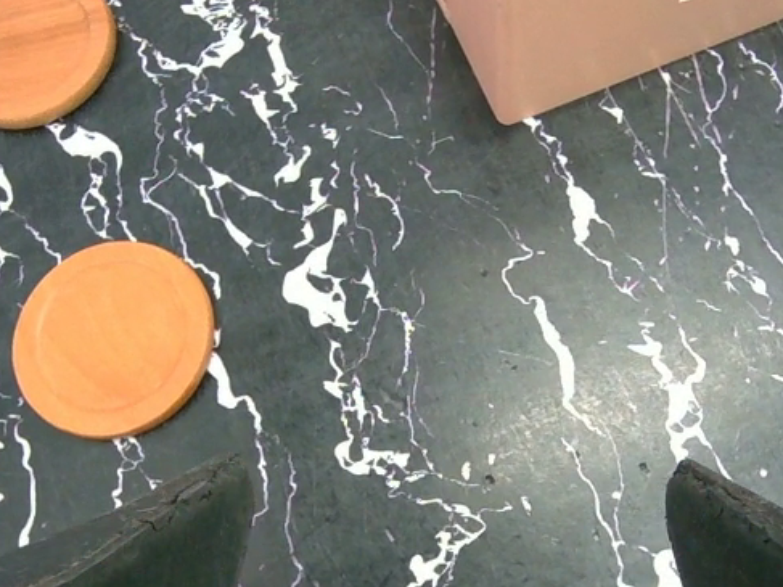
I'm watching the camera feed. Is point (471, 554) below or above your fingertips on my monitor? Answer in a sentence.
In the camera image, point (471, 554) is below the fingertips.

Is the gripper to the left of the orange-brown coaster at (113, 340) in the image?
No

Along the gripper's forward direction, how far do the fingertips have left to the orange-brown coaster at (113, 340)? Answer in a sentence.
Looking down the gripper's axis, the fingertips are behind the orange-brown coaster at (113, 340) by 12.8 centimetres.

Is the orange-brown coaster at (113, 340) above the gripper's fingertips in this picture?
Yes.

